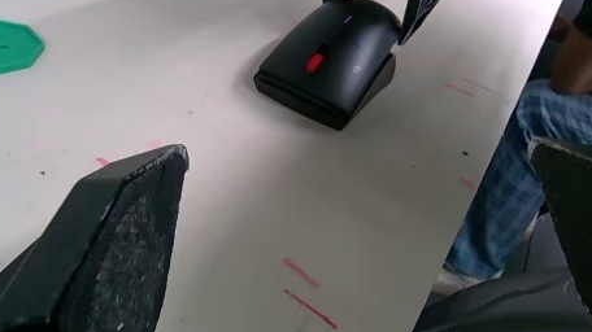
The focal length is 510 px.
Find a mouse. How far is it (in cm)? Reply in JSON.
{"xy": [333, 62], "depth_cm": 27.1}
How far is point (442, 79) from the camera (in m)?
0.335
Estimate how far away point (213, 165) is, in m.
0.214
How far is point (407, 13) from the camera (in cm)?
32.7
